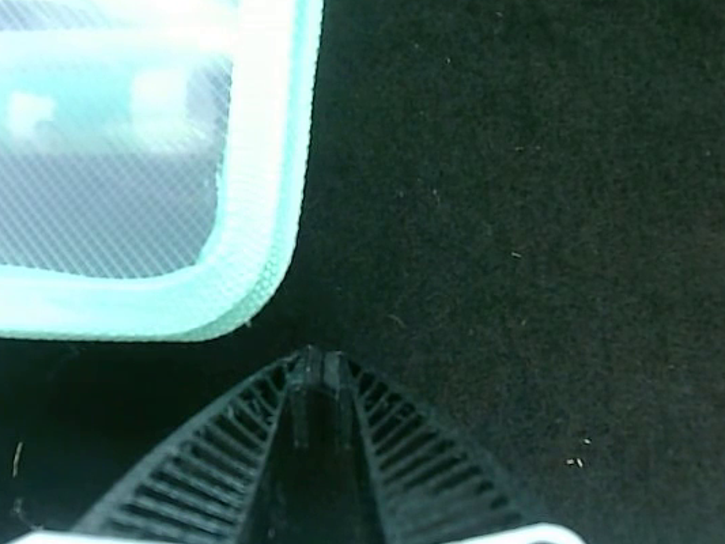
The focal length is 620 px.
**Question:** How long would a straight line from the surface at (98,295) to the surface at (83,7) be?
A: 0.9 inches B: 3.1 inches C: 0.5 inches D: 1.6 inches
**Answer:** B

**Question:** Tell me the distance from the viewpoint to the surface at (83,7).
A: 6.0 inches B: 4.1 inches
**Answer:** A

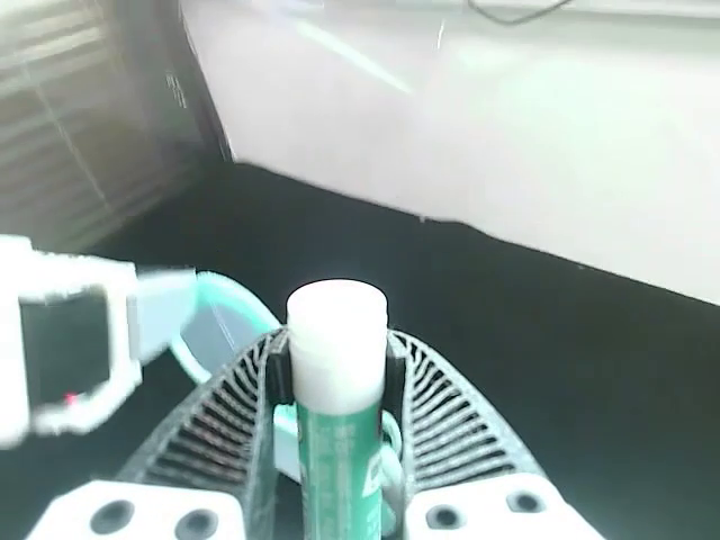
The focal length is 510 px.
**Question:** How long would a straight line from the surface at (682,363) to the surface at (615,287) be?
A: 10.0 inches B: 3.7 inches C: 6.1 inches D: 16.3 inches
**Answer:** B

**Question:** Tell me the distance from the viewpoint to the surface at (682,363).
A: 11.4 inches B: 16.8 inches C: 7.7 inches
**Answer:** B

